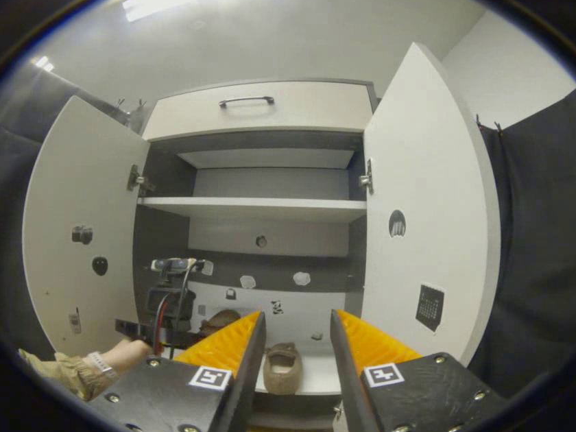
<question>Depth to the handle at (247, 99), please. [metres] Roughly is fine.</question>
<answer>0.39 metres.</answer>
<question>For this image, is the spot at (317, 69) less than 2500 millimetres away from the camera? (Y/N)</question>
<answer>Y.</answer>
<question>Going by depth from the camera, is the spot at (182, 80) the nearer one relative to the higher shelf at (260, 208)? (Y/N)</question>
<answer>N.</answer>
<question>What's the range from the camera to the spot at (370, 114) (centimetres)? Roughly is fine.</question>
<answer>That's 37 centimetres.</answer>
